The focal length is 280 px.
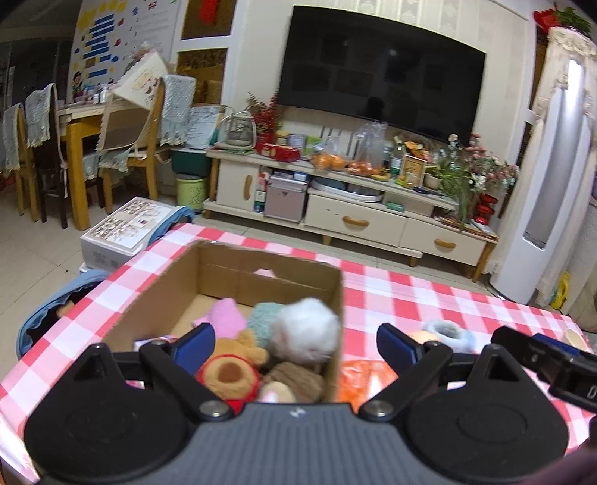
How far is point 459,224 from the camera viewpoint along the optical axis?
1.35 meters

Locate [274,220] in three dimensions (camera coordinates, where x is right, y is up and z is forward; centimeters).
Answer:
(-12.8, 22.0, 151.5)

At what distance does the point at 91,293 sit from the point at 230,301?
0.25 meters

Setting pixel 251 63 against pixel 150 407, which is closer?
pixel 150 407

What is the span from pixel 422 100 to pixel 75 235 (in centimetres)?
216.2

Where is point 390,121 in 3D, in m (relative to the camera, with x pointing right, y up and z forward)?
(0.527, 0.794, 1.380)

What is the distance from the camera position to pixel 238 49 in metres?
1.34

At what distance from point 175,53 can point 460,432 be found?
2.18 m

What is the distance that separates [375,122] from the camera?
4.194ft

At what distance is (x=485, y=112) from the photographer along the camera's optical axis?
123.0 centimetres

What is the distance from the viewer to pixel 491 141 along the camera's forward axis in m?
1.31

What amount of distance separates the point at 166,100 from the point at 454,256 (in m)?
1.81

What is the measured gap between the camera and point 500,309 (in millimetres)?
511

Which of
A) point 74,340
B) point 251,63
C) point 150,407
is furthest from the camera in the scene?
point 251,63

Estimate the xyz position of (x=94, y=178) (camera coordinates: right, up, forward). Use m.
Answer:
(-1.328, 0.538, 1.411)

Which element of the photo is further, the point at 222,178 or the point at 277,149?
the point at 222,178

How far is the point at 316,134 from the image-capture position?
1.54 meters

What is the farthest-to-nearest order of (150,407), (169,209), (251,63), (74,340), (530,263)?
(251,63) → (530,263) → (169,209) → (74,340) → (150,407)

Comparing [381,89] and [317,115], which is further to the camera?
[317,115]

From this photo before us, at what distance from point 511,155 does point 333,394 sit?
6.244 ft

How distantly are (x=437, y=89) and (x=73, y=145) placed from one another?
6.761ft

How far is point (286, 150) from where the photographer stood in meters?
1.32

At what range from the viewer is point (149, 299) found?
0.900 feet
